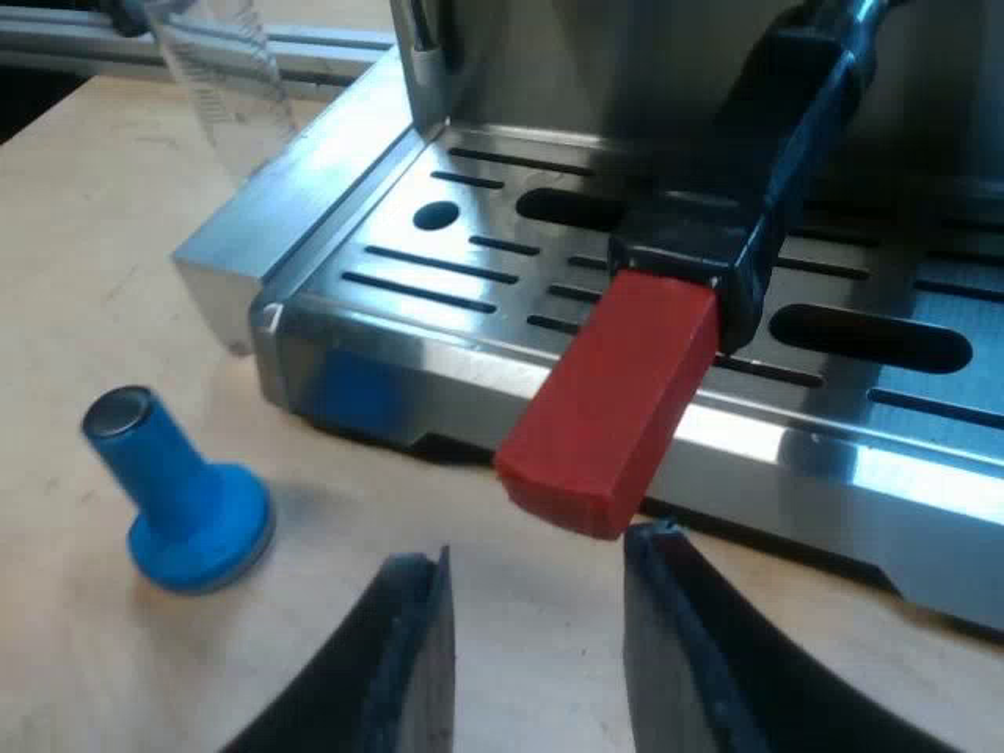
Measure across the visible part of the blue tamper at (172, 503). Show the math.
Real size: about 7.4 cm
Opposite edges: (81, 429), (249, 565)
Apparent size = sqrt((249 - 81)^2 + (565 - 429)^2) = 216 px
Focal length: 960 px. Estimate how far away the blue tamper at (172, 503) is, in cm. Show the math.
Distance from the camera = focal length * real size / apparent size = 960 * 7.4 / 216 = 32.9 cm
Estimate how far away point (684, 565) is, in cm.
10.0
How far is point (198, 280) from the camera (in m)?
0.40
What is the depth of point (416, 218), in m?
0.37
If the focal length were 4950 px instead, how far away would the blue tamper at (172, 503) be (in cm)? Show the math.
Distance from the camera = focal length * real size / apparent size = 4950 * 7.4 / 216 = 169.6 cm
